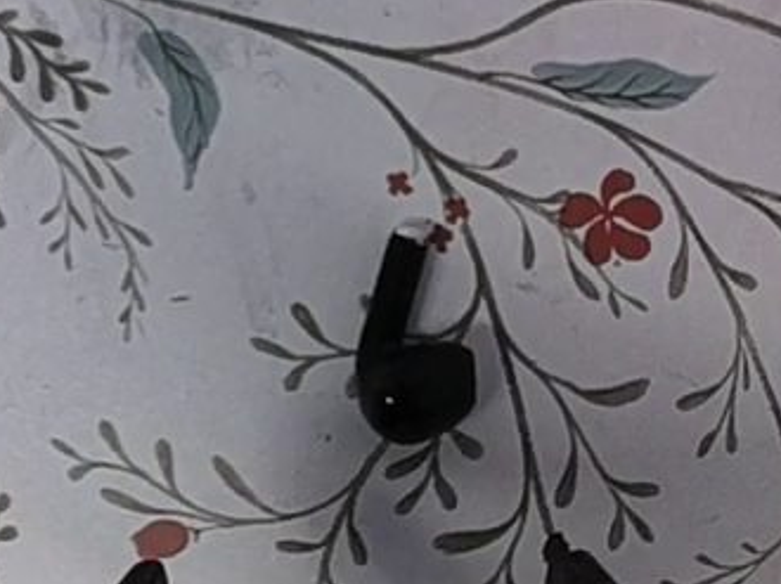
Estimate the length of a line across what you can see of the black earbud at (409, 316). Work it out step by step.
True span ≈ 3.2 cm
Edges: (402, 228), (421, 439)
Span in the image = sqrt((421 - 402)^2 + (439 - 228)^2) = 212 px
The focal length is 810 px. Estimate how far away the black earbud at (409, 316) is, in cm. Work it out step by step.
Depth = focal length * true span / span in the image = 810 * 3.2 / 212 = 12.2 cm
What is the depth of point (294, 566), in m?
0.12
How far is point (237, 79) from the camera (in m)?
0.13
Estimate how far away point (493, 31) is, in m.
0.13
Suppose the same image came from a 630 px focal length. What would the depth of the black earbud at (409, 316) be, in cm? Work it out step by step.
Depth = focal length * true span / span in the image = 630 * 3.2 / 212 = 9.5 cm
